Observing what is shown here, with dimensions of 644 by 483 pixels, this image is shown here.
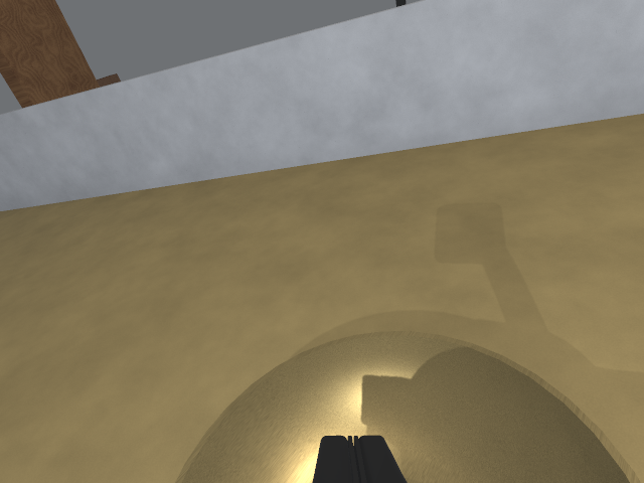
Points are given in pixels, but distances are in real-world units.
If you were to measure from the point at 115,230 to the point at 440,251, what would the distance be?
0.45m

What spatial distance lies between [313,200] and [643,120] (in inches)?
14.77

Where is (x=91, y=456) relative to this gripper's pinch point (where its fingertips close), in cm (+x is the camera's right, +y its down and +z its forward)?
(-15.1, 5.5, 10.9)

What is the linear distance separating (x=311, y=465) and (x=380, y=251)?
19.4cm

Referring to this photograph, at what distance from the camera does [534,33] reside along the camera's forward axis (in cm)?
43.4

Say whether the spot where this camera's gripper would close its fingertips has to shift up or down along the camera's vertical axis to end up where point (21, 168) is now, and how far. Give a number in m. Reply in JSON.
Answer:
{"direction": "up", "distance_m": 0.208}

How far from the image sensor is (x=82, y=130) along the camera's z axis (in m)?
0.65

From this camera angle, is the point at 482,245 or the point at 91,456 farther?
the point at 482,245

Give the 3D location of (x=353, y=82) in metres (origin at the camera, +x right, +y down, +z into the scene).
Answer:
(0.040, -0.203, 0.506)

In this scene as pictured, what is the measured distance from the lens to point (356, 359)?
20.7 cm

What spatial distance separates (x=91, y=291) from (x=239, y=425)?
31.1 centimetres

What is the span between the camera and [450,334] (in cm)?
25.2

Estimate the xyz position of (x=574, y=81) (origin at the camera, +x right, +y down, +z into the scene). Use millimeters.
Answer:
(285, -181, 450)

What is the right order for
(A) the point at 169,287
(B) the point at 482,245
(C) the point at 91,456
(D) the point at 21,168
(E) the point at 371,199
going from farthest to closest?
(D) the point at 21,168 → (E) the point at 371,199 → (A) the point at 169,287 → (B) the point at 482,245 → (C) the point at 91,456

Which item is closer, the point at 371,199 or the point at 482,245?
the point at 482,245

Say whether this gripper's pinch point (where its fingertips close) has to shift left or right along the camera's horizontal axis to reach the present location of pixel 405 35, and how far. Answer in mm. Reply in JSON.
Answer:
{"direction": "right", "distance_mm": 86}

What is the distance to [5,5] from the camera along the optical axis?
103.0 centimetres

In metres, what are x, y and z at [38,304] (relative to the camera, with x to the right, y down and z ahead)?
(-0.302, 0.067, 0.424)

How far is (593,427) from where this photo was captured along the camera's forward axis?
140 millimetres

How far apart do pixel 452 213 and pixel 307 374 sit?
23.1 centimetres

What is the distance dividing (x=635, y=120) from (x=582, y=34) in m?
0.11

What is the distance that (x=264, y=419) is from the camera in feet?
0.64

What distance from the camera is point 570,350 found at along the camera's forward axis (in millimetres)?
222

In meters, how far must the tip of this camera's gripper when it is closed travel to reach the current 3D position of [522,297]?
0.18

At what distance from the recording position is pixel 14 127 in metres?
0.67

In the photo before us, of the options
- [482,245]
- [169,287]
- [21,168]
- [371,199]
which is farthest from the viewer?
[21,168]
